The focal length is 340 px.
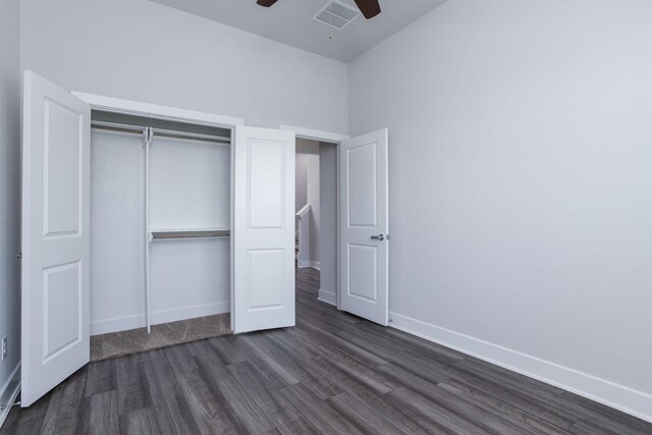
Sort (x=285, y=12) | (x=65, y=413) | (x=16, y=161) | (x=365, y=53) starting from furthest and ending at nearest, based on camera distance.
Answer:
(x=365, y=53) → (x=285, y=12) → (x=16, y=161) → (x=65, y=413)

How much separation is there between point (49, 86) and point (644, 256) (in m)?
3.95

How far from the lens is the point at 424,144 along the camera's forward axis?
338 centimetres

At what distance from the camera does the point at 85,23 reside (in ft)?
9.32

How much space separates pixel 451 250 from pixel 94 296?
3528 millimetres

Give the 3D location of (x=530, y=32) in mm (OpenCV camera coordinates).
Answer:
(1547, -1404, 2545)

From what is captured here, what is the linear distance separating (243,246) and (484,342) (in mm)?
2396

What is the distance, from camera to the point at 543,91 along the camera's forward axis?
8.12ft

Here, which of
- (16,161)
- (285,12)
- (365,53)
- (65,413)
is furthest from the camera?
(365,53)

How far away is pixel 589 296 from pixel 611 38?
5.53ft

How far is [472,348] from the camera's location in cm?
291

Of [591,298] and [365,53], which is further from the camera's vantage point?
[365,53]

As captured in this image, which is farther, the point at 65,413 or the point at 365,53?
the point at 365,53

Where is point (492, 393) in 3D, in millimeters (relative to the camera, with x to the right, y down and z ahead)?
(1125, 1190, 2270)

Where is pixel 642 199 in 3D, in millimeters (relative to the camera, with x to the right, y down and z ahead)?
(1916, -111, 2035)

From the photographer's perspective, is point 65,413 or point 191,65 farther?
point 191,65

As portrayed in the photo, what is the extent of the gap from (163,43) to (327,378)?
3.31m

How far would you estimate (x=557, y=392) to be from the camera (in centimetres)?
228

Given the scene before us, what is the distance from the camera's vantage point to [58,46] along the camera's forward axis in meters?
2.74

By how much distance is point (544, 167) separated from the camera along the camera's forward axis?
8.13 feet

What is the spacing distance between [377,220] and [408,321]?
1110 mm

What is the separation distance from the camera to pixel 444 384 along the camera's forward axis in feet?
7.86

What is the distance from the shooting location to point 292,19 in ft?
11.2
